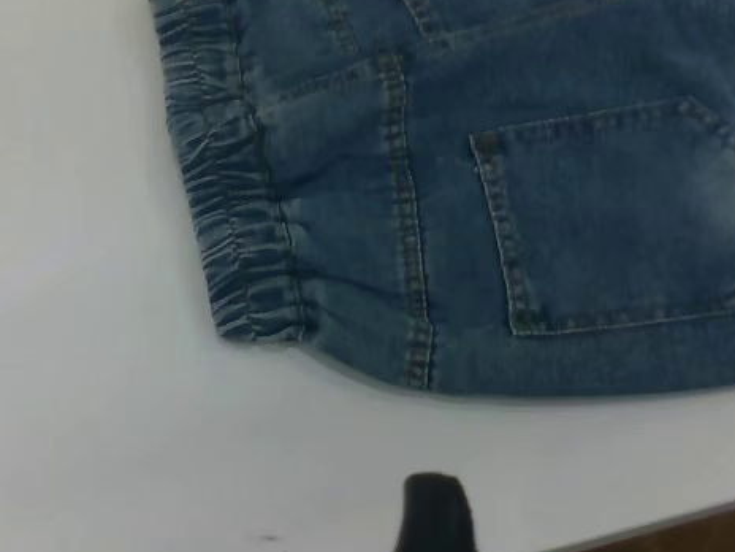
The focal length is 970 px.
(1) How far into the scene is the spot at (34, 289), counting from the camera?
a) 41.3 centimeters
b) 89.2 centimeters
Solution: a
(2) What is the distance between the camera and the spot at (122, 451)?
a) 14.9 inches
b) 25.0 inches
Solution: a
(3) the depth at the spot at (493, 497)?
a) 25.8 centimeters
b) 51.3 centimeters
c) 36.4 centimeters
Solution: c
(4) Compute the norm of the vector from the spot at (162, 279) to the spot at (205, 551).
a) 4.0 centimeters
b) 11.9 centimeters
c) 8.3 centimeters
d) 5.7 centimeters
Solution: b
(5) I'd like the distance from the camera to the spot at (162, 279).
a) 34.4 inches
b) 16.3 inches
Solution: b
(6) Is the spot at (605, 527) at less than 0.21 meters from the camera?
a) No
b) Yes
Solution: a
